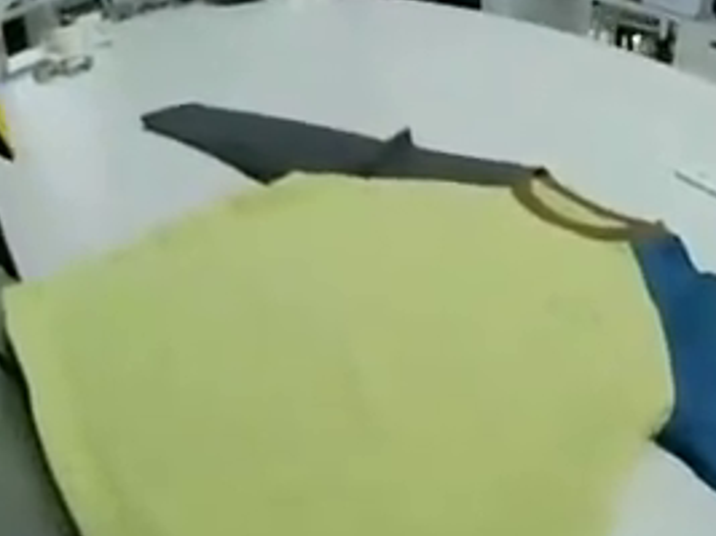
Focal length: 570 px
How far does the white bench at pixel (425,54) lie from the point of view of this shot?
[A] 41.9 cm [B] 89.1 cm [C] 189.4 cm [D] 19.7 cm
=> [B] 89.1 cm
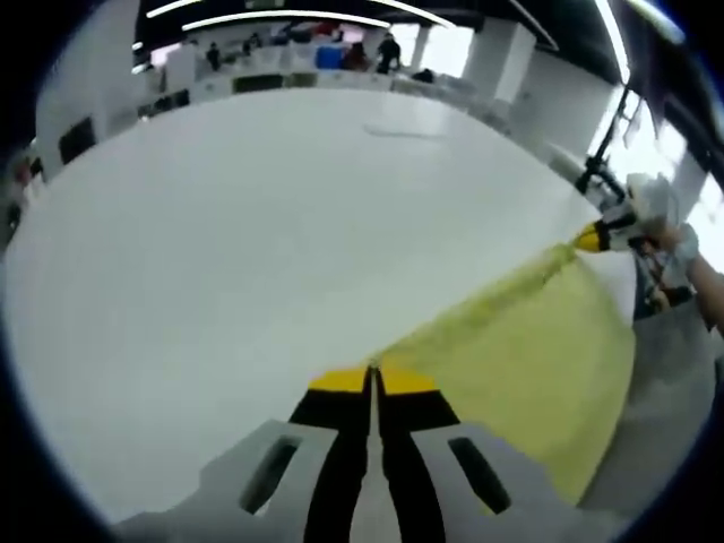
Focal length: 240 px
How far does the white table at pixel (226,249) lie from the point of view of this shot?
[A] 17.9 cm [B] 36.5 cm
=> [A] 17.9 cm
